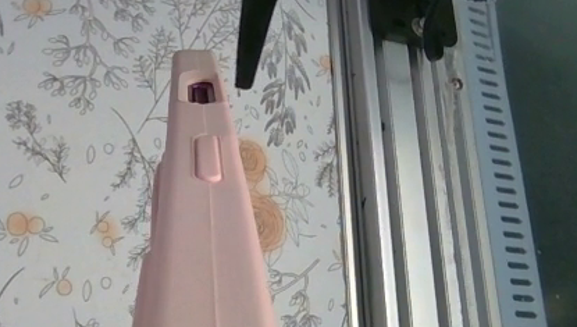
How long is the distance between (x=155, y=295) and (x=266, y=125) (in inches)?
13.00

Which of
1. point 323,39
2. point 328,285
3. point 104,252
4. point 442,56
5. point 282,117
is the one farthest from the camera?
point 442,56

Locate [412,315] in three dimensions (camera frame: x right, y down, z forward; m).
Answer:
(0.077, 0.097, 0.396)

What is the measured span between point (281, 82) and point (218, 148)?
32.5 cm

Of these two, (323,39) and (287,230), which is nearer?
(287,230)

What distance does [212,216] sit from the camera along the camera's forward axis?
8.0cm

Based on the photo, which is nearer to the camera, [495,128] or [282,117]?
[282,117]

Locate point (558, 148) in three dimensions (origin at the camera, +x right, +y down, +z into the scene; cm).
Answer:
(20.5, -1.1, 50.6)

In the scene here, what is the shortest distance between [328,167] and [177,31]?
13.4cm

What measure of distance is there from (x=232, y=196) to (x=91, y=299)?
25.5 cm

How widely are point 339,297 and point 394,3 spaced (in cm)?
22.5

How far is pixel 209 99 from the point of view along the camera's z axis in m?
0.116

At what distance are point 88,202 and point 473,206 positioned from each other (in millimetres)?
269

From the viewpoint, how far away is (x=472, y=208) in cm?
44.7

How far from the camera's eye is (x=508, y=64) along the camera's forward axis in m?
0.516

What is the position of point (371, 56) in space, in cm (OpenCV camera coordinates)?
(5.8, -7.7, 45.7)

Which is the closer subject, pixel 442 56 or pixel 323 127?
pixel 323 127

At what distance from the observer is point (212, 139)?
9.7 centimetres

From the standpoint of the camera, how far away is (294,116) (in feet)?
1.348

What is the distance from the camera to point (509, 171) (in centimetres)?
47.5

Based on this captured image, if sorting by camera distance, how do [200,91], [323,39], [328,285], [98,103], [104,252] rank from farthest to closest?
[323,39], [328,285], [98,103], [104,252], [200,91]

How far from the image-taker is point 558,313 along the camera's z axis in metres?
0.447

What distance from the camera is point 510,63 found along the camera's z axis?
518 millimetres
